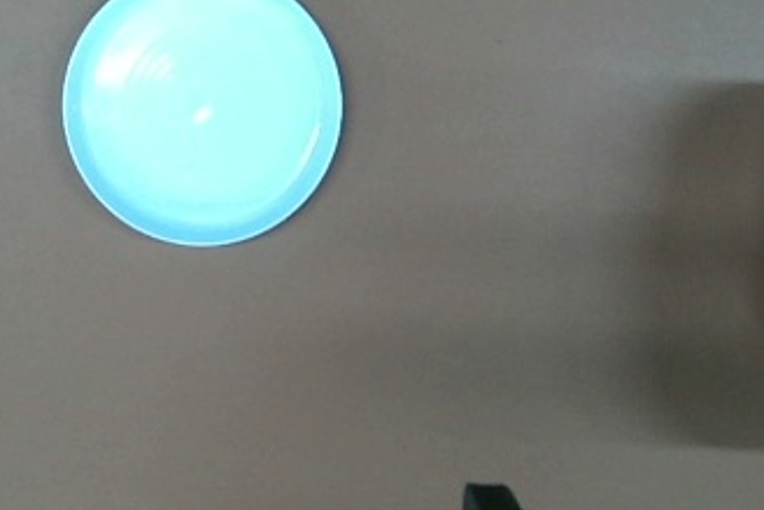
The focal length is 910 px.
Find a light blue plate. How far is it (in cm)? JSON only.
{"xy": [201, 85], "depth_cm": 61.1}
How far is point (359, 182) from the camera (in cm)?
62.3
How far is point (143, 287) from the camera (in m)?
0.629
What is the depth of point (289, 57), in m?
0.607
